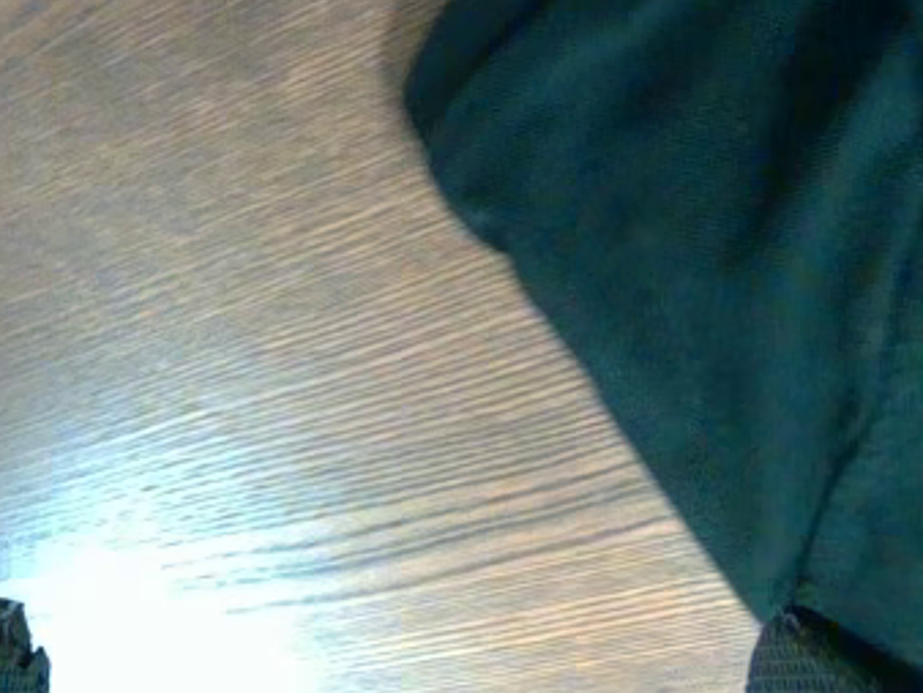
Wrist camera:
right of the claw: the black garment near (x=823, y=55)?

Yes.

How far ahead of the fingertips is the black garment near (x=823, y=55), measured along the gripper's pointing direction? Round it.

10 cm.

Work out whether, in its camera frame, the gripper shifts up or down to point straight at the black garment near (x=823, y=55).

Up.

